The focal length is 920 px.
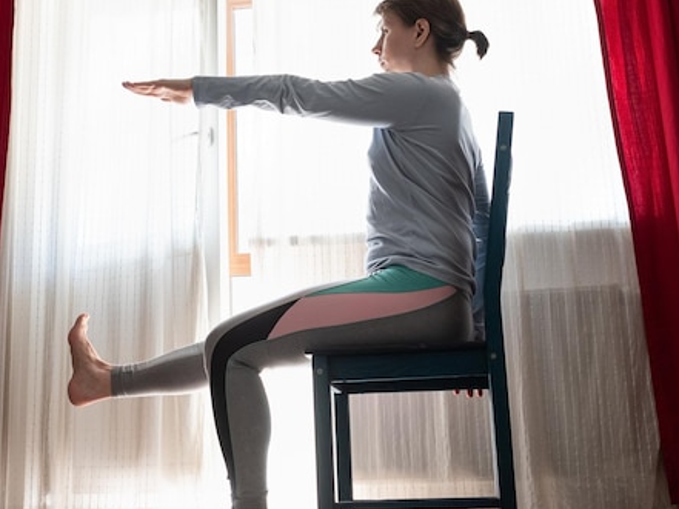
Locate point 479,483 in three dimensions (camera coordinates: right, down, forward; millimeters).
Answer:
(341, 561, 2271)

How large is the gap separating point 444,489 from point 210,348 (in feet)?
2.71

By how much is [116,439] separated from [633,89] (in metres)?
1.61

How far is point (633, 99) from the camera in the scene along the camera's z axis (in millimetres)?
2397

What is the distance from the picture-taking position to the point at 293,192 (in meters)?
2.45

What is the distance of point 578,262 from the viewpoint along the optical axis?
236cm

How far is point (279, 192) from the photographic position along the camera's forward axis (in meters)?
2.45

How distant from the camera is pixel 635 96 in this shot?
2400 mm

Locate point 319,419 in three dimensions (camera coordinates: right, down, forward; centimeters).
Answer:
(-4, 30, 169)

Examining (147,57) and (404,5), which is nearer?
(404,5)

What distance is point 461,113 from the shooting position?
1883 millimetres

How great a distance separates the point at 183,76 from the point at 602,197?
1.17 meters

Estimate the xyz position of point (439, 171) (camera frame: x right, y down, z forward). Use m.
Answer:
(0.20, -0.17, 1.84)

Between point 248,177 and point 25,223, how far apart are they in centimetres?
64

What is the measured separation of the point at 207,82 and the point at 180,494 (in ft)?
3.51

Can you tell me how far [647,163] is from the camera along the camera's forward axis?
7.73ft

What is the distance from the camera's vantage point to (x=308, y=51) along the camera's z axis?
2507 millimetres

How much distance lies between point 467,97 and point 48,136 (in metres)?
1.17

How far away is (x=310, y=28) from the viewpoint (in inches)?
99.0

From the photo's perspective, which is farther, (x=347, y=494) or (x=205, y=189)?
(x=205, y=189)

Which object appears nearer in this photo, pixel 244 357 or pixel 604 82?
pixel 244 357
